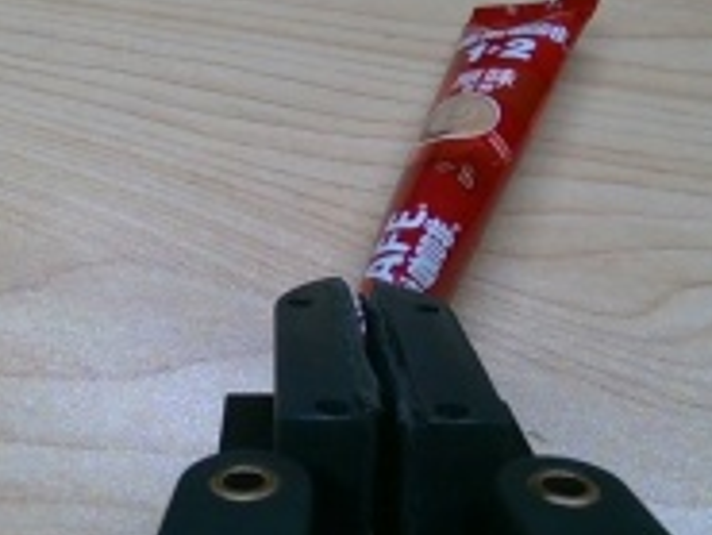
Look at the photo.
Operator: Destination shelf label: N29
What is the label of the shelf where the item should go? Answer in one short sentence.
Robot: The shelf label is N29.
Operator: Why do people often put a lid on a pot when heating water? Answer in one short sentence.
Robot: A lid keeps heat in, so the water boils sooner.
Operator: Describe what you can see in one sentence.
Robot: A slim red packet with white lettering is at the tip of my black gripper jaws, above a pale surface with a wood-grain pattern.
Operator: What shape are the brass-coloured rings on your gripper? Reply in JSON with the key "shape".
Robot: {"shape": "round"}
Operator: Kindly provide the distance between the spot at pixel (x=640, y=332) and the sachet at pixel (x=475, y=136). (Unit: m)
Robot: about 0.042 metres
Operator: Quick check: how far is the spot at pixel (x=163, y=67) from the spot at pixel (x=82, y=167)? (Unit: m)
Robot: about 0.031 metres
Operator: What is the distance between the camera and the spot at pixel (x=75, y=78)? (Unit: m)
Robot: about 0.175 metres
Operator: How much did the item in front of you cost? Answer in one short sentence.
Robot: I can't tell its price from the photo.
Operator: Is the sachet at pixel (x=475, y=136) more remote from the camera than the spot at pixel (x=163, y=67)?
Robot: nope
